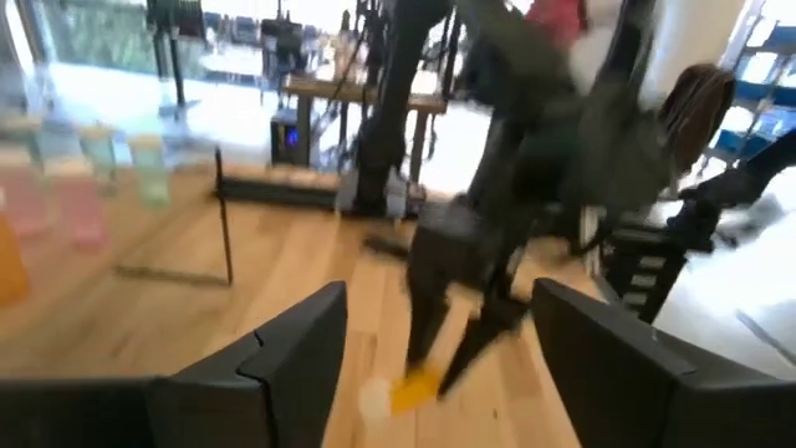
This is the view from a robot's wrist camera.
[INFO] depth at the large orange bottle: 24 cm
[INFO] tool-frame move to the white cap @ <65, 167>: 24 cm left, then 0 cm up, then 17 cm forward
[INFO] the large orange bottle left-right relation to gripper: left
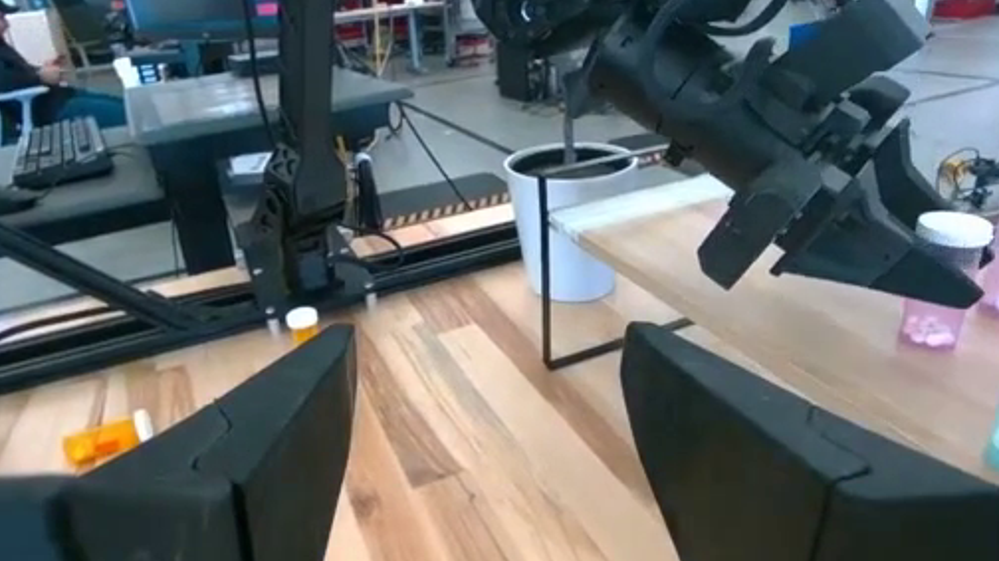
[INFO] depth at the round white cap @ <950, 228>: 29 cm
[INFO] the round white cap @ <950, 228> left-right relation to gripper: right
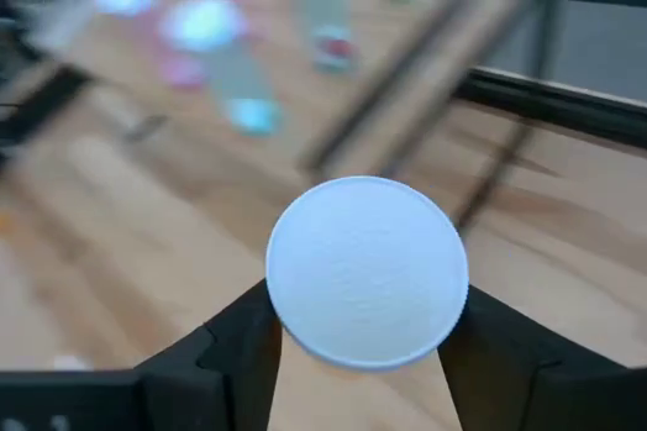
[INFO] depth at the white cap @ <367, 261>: 9 cm
